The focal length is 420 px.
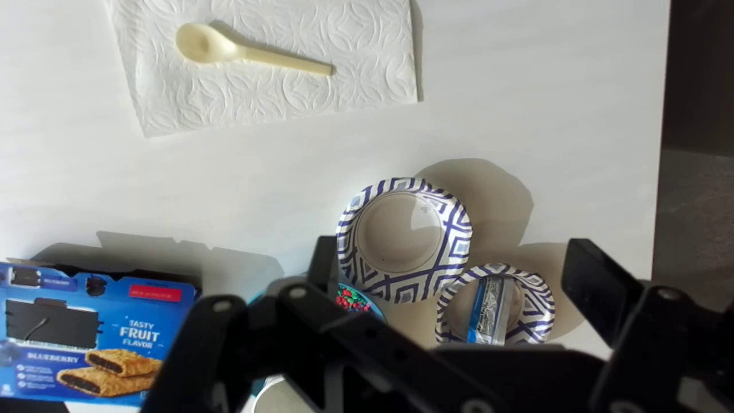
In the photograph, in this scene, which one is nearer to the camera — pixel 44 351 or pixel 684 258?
pixel 44 351

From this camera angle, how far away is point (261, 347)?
0.368 ft

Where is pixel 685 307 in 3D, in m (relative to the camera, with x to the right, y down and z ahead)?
(0.082, 0.026, 0.109)

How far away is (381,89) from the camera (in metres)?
0.436

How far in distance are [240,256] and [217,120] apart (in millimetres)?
155

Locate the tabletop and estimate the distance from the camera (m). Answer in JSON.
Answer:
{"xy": [545, 86], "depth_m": 0.453}

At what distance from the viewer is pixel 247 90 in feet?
1.388

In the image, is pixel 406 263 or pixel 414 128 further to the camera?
pixel 406 263

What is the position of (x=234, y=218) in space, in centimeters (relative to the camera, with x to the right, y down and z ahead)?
(-15.0, 1.2, 46.6)

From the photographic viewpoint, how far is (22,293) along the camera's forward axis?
0.427 metres

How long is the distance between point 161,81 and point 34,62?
0.113 m

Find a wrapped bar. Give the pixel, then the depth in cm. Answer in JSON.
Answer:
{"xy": [490, 309], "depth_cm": 50.7}

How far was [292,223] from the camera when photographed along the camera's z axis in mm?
475

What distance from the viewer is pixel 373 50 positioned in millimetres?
423

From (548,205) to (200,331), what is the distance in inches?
18.66

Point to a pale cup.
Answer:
[281, 399]

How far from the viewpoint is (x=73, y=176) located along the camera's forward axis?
435mm

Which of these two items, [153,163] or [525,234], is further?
[525,234]

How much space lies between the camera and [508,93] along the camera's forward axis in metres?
0.451

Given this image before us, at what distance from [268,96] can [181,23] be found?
0.101m
